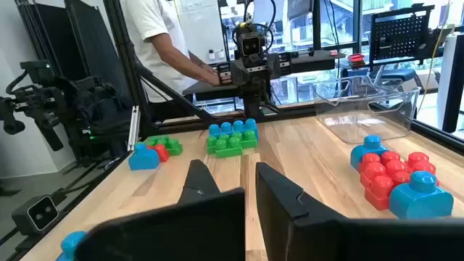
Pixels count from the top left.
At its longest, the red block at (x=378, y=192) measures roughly 2 in.
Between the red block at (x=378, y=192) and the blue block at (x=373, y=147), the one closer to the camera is the red block.
